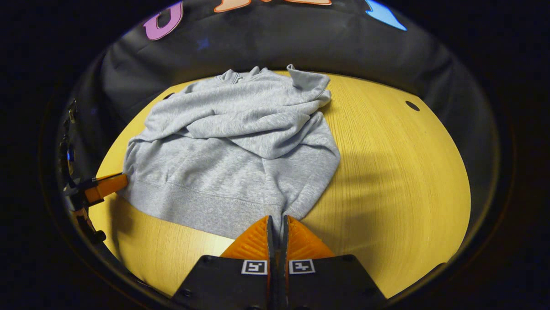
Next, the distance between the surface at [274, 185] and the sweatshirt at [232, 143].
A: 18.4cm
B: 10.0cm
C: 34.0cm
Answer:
B
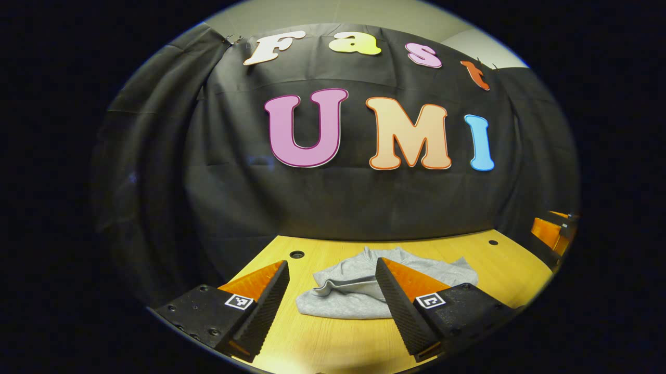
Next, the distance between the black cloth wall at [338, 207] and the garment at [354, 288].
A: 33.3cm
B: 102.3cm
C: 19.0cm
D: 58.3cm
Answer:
A
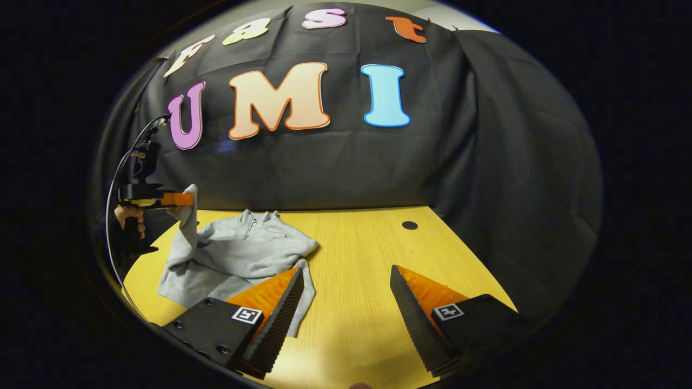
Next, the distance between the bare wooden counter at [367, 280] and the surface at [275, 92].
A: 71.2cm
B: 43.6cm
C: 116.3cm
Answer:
A
